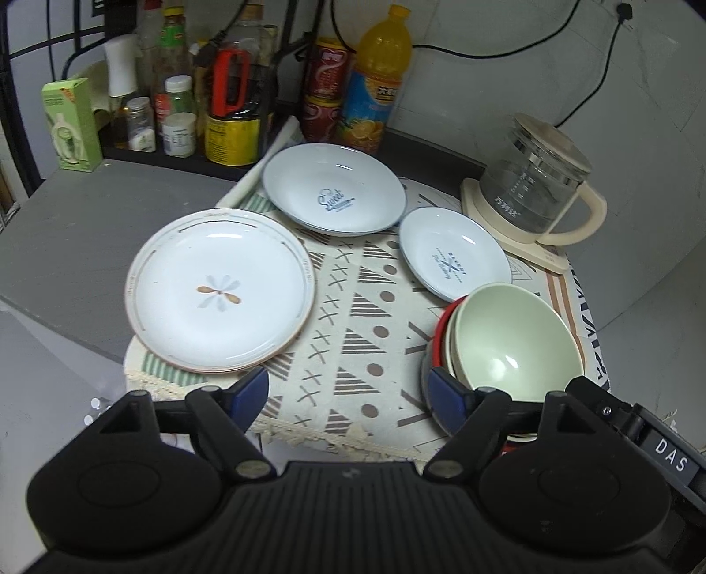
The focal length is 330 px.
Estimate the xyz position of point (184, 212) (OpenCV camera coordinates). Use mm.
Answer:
(-224, -111, 397)

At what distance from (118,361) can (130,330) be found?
37 mm

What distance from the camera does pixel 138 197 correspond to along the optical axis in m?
0.394

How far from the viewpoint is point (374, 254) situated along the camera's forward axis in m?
0.426

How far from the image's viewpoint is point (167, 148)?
424 mm

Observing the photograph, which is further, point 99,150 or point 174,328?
point 99,150

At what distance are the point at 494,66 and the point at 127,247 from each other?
2.060 feet

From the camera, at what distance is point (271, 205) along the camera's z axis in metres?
0.432

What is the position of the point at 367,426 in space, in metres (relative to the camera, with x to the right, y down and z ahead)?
(0.017, 0.128, 0.298)

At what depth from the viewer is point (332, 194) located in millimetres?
469

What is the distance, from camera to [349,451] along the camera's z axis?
0.937 ft

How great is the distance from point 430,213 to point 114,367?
1.480ft

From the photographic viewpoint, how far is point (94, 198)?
373 mm

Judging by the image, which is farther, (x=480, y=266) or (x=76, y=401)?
(x=480, y=266)

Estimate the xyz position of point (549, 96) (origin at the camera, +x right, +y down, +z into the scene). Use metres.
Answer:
(0.363, -0.357, 0.432)

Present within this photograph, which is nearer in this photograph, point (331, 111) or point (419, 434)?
point (419, 434)

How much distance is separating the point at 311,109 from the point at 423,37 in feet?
0.753

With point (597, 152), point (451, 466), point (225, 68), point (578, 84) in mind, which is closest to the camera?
point (451, 466)

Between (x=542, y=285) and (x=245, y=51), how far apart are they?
56.5cm

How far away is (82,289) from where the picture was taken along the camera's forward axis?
0.296 meters

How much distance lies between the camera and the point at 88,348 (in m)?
0.265

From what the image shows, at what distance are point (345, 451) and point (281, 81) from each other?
571mm

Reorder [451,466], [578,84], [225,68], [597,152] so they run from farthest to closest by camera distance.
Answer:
[597,152], [578,84], [225,68], [451,466]
